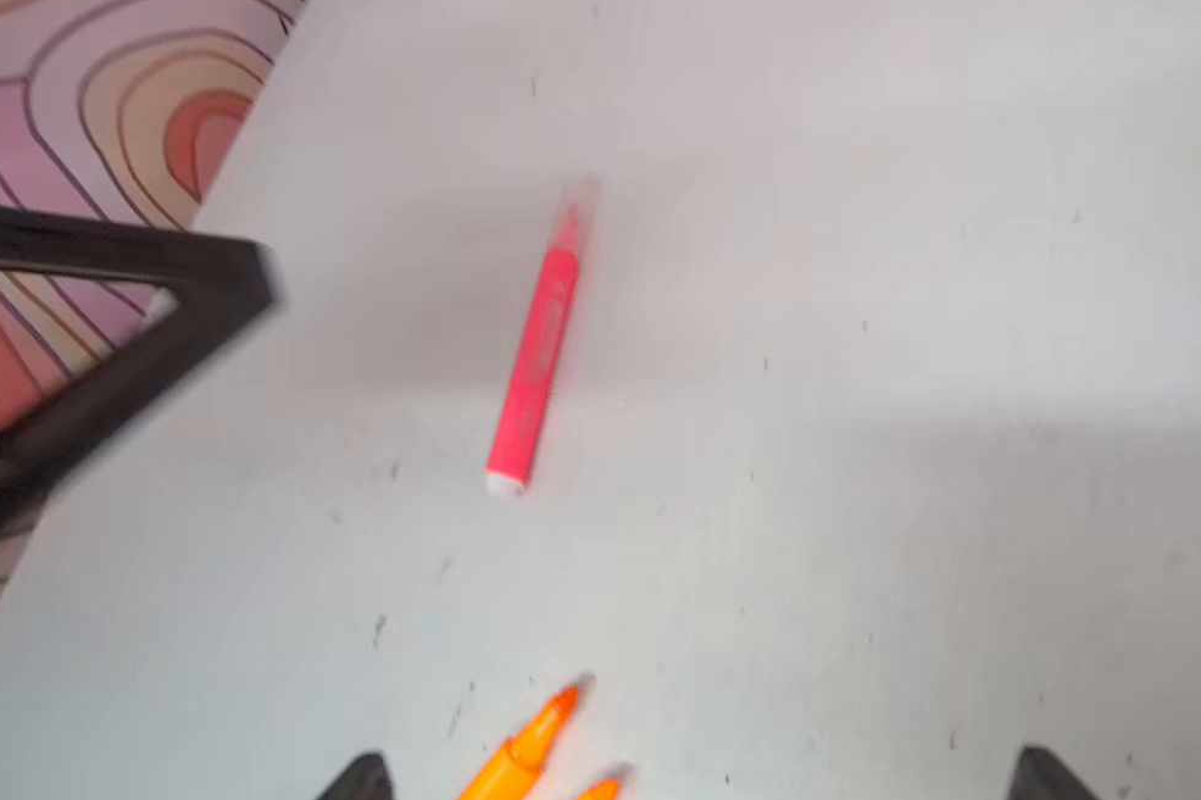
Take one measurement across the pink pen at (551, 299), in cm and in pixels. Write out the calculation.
Actual size ≈ 14.5 cm
Edge pixels: (502, 494), (582, 180)
Size in the image = √((582 − 502)² + (494 − 180)²) = 324 px
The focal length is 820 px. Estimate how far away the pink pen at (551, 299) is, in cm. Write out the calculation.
Distance = focal length × actual size / size in the image = 820 × 14.5 / 324 = 36.7 cm
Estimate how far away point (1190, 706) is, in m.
0.19
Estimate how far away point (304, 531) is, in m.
0.37
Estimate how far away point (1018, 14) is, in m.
0.31
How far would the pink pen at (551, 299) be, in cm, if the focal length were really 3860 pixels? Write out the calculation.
Distance = focal length × actual size / size in the image = 3860 × 14.5 / 324 = 172.7 cm
